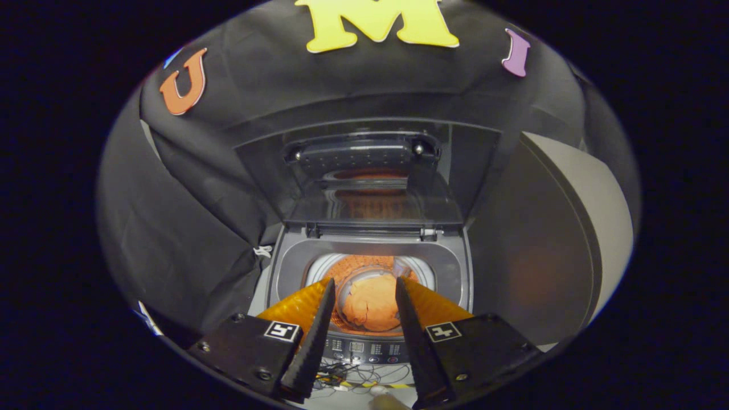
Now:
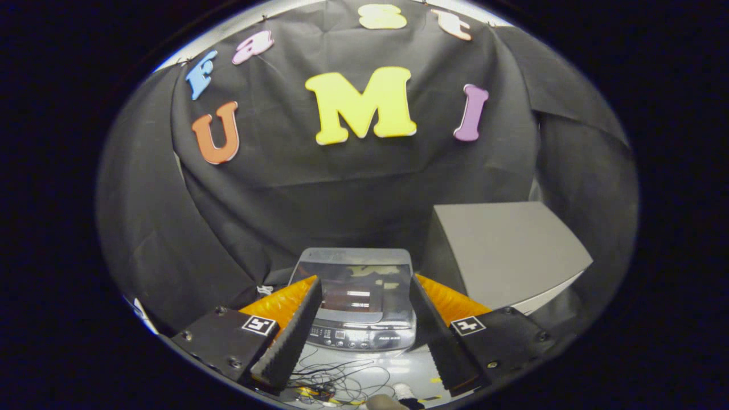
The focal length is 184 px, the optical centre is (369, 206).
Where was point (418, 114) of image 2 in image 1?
[458, 32]
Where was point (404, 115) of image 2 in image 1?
[440, 25]
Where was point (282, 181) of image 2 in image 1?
[261, 110]
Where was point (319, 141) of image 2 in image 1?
[311, 50]
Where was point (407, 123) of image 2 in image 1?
[445, 34]
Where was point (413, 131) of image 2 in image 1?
[455, 44]
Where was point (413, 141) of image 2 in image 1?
[454, 55]
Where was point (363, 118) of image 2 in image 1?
[380, 22]
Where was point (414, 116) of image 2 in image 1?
[453, 31]
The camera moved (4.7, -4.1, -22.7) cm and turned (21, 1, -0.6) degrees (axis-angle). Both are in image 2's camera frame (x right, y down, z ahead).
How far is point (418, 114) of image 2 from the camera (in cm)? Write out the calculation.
Same point in image 1: (458, 32)
Lens distortion: too large to triangulate
Estimated depth ≈ 55.9 cm
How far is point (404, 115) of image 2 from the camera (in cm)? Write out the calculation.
Same point in image 1: (440, 25)
Lens distortion: too large to triangulate
Estimated depth ≈ 55.0 cm
